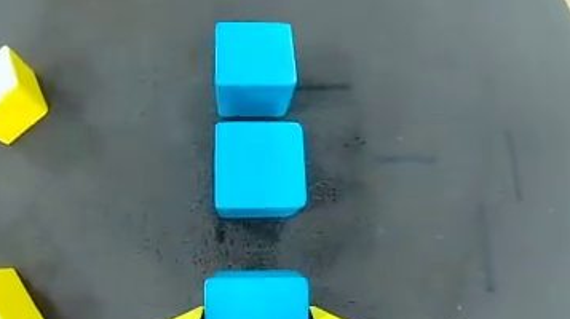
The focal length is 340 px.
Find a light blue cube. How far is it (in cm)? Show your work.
Pixel: (261, 153)
Edge pixels: (214, 169), (304, 169)
Size in pixels = 304 - 214 = 90 px
Actual size ≈ 2.9 cm
Depth = focal length × actual size / size in pixels = 340 × 2.9 / 90 = 11.0 cm
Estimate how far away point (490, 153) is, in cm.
14.5
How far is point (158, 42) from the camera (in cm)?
14.6
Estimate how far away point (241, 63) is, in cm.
11.6
